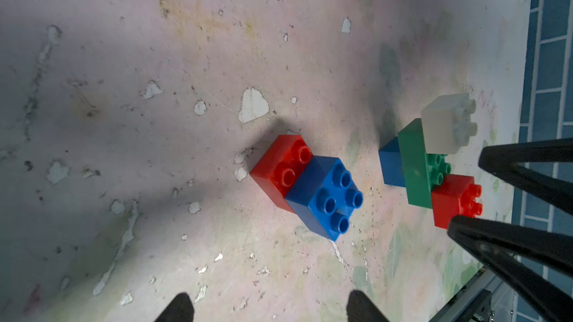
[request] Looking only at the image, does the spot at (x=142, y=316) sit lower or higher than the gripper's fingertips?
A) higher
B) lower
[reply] B
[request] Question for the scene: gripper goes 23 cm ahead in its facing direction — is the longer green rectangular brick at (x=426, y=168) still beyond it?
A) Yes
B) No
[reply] B
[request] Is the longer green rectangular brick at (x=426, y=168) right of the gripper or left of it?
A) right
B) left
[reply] A
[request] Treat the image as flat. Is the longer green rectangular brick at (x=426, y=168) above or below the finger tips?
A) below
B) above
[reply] B
